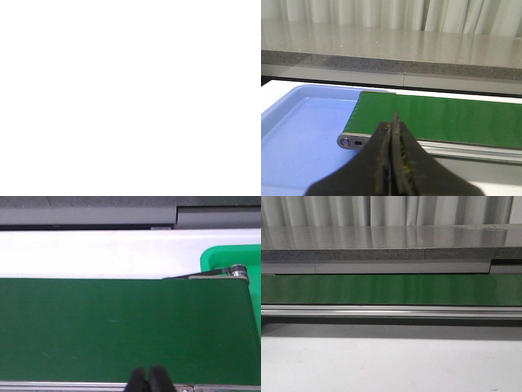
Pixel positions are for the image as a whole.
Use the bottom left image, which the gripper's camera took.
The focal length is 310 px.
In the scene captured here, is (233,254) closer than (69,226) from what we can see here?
Yes

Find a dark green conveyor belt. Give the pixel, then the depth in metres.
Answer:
(100, 329), 0.371 metres

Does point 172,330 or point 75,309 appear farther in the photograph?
point 75,309

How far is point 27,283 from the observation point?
426mm

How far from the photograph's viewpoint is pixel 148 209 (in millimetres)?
555

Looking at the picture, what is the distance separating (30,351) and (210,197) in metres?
0.376

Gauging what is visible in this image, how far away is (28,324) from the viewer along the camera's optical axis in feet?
1.257

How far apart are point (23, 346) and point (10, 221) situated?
0.322 m

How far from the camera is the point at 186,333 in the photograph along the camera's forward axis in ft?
1.179

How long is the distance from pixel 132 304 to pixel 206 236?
25.1 cm

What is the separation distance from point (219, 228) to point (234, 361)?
32.7cm

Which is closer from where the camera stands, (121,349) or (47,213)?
(121,349)

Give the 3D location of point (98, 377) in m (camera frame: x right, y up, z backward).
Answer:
(-0.035, -0.090, -0.333)

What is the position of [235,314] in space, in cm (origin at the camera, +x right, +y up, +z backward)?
(12.9, -2.4, -37.1)

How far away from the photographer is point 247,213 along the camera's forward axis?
1.817 ft

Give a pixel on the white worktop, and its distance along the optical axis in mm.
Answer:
(75,255), 556 mm

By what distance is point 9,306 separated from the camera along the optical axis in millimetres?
403

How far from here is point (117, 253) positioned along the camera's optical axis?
55.3 centimetres

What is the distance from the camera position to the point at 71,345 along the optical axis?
14.16 inches
